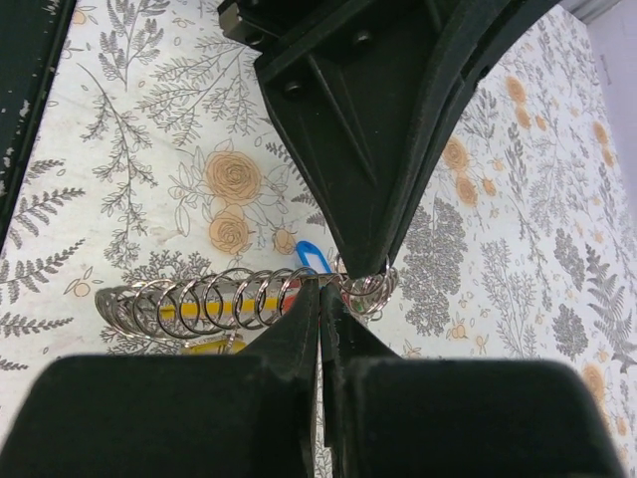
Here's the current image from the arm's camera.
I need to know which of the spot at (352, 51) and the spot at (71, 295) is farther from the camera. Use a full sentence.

Of the spot at (352, 51) and the spot at (71, 295), the more remote from the camera is the spot at (71, 295).

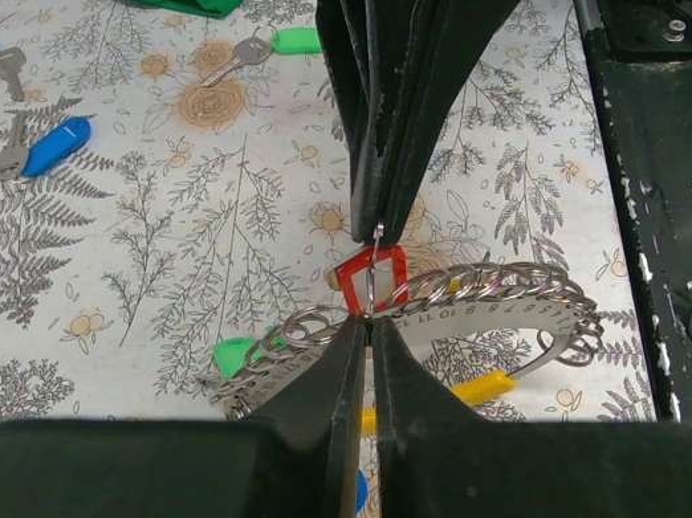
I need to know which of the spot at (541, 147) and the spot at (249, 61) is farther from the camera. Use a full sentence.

Of the spot at (541, 147) and the spot at (249, 61), the more remote from the camera is the spot at (249, 61).

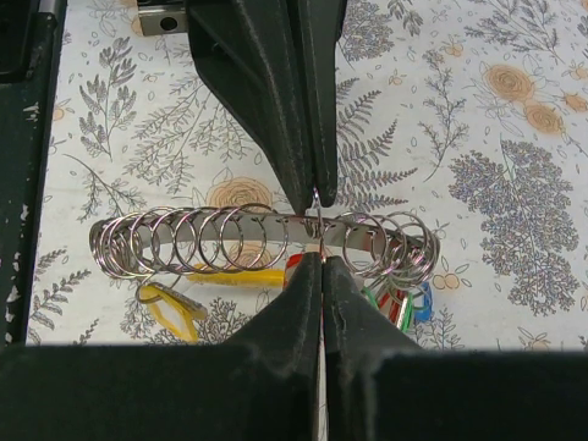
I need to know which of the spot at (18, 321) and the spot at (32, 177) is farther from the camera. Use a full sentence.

Of the spot at (18, 321) and the spot at (32, 177), the more remote from the camera is the spot at (32, 177).

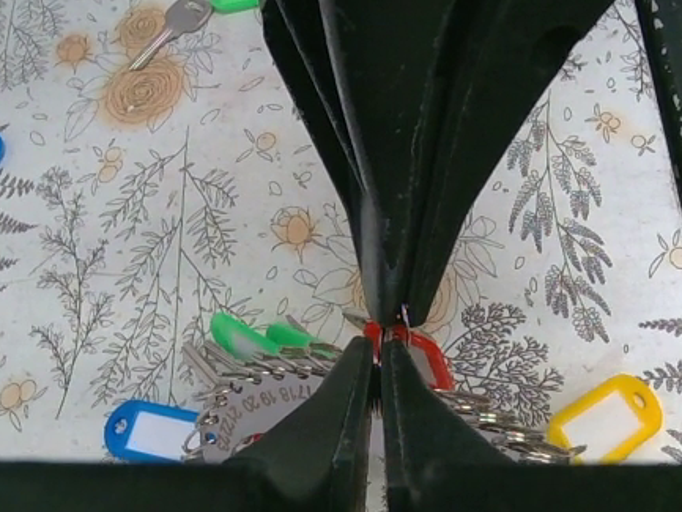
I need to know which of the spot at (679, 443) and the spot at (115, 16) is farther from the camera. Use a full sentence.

Of the spot at (679, 443) and the spot at (115, 16), the more remote from the camera is the spot at (115, 16).

